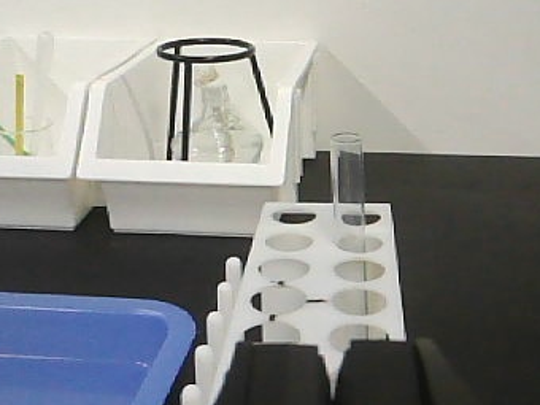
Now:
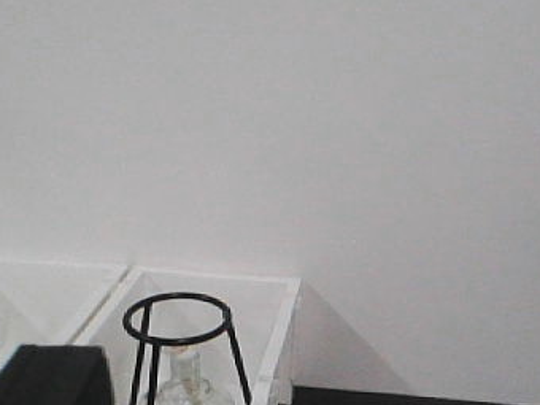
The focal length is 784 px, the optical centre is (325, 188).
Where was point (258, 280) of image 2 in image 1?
[277, 44]
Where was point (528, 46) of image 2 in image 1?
out of view
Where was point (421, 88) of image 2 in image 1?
out of view
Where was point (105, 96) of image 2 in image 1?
out of view
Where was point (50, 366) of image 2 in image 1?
on the gripper
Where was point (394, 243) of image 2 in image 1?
[404, 0]
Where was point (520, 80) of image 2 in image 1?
out of view
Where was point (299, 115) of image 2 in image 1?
out of view
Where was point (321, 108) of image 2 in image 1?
out of view
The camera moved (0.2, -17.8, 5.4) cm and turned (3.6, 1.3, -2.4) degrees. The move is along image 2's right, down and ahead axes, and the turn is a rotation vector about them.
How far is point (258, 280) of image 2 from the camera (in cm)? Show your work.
Match in image 1: (277, 44)
Lens distortion: small
Corrected for the turn = (277, 44) rotated by (-3.6, -1.3, 2.4) degrees = (265, 92)
Parallax in y = 92 - 280 = -188 px
Pixels from centre = 92 - 188 = -96 px
Depth = (focal length · move down - pixels from centre · move ahead) / parallax = (784 · (-17.8) - (-96) · 5.4) / (-188) = (-13955.2 - (-518.4)) / (-188) = -13436.8 / (-188) = 71.5 cm
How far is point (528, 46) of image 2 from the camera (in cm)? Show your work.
Match in image 1: out of view, so can't triangulate
Depth by eye ≈ 63.8 cm
